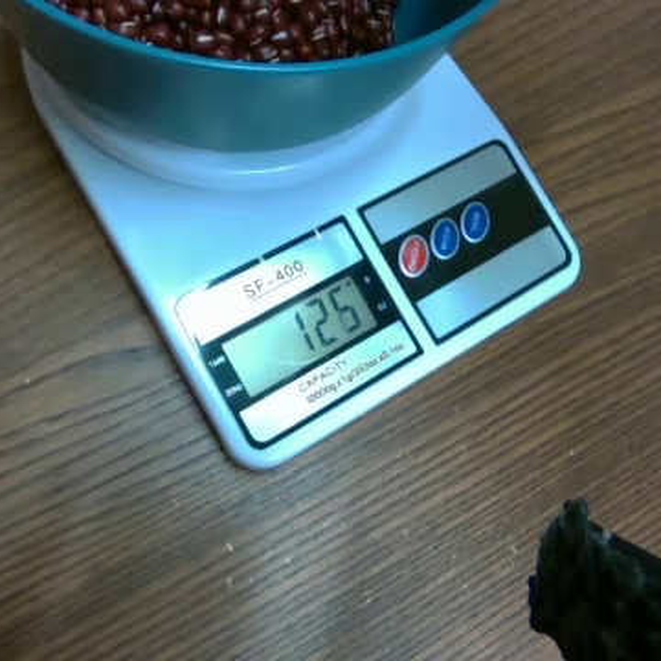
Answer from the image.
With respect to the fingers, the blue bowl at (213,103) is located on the left.
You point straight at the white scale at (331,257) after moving two centimetres to the right and zero centimetres up.
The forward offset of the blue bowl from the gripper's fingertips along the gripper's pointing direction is eight centimetres.
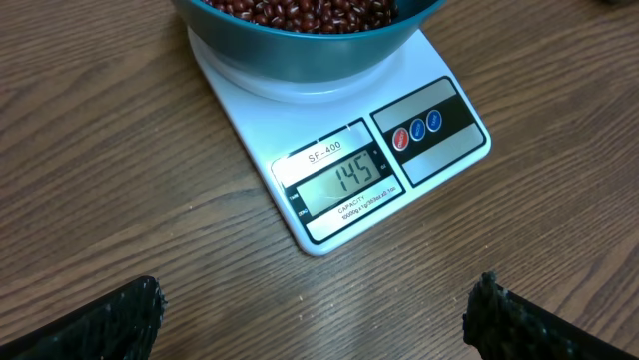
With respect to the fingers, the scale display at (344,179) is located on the right.
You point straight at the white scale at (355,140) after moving two centimetres to the right and zero centimetres up.
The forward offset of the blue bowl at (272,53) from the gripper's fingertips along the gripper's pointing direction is eight centimetres.
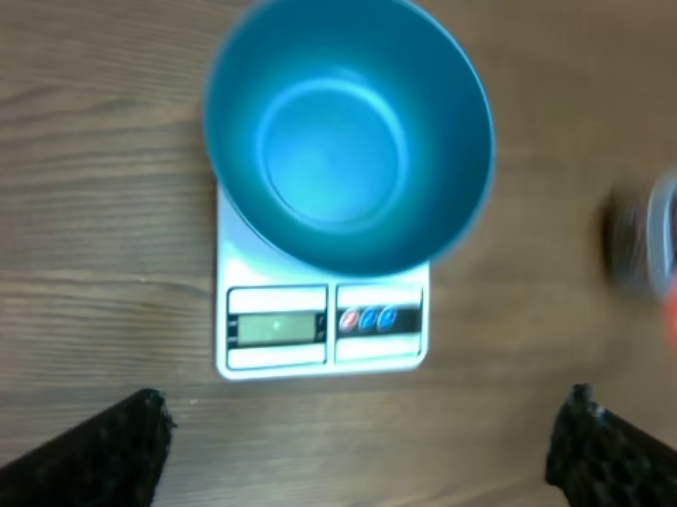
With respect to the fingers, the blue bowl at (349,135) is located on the left.
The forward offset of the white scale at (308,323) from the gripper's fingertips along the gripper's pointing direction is nineteen centimetres.
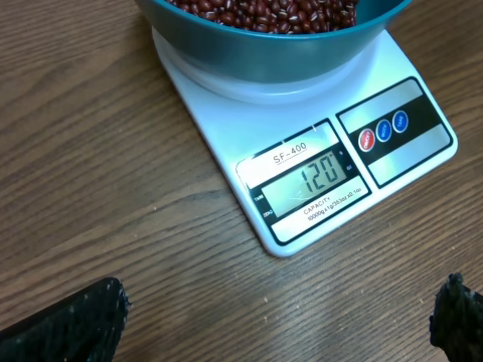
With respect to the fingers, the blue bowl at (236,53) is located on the left.
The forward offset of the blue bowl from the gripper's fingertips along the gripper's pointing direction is eight centimetres.
